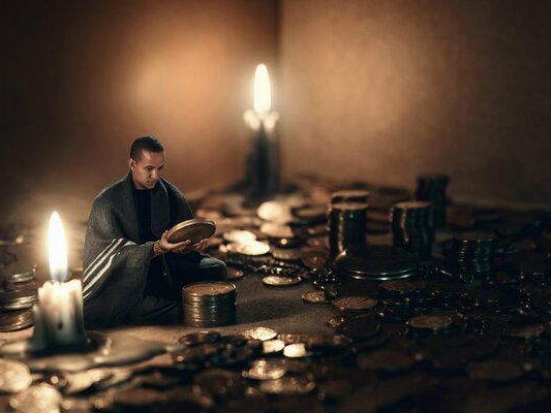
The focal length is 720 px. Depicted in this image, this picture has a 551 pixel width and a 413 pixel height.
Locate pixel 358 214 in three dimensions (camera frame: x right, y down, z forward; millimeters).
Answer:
(636, 60, 5550)

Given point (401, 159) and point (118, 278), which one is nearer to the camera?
point (118, 278)

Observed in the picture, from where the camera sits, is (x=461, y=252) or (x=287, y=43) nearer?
(x=461, y=252)

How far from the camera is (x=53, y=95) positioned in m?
6.36

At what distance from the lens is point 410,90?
7.84 meters

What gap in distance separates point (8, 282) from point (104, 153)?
2.15 meters

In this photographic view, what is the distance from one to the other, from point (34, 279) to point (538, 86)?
16.2ft

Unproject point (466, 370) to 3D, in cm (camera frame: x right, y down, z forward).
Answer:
(93, 80, 352)

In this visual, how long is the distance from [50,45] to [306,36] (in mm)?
3373

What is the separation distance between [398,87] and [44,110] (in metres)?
3.77

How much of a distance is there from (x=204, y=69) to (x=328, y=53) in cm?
157

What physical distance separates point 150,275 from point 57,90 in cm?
266

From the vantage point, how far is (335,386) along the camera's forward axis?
10.9 feet

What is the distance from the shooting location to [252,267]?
537 centimetres

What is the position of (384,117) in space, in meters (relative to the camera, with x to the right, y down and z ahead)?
(1.22, -1.01, 8.12)

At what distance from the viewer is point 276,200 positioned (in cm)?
746

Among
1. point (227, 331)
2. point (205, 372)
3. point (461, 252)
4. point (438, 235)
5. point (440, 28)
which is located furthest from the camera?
point (440, 28)

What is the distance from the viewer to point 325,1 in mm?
8386

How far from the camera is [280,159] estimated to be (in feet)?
29.9

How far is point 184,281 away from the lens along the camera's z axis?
4528 mm

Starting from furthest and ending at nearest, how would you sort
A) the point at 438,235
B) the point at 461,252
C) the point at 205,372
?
1. the point at 438,235
2. the point at 461,252
3. the point at 205,372

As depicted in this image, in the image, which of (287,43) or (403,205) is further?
(287,43)

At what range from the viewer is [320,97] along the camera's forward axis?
8597mm
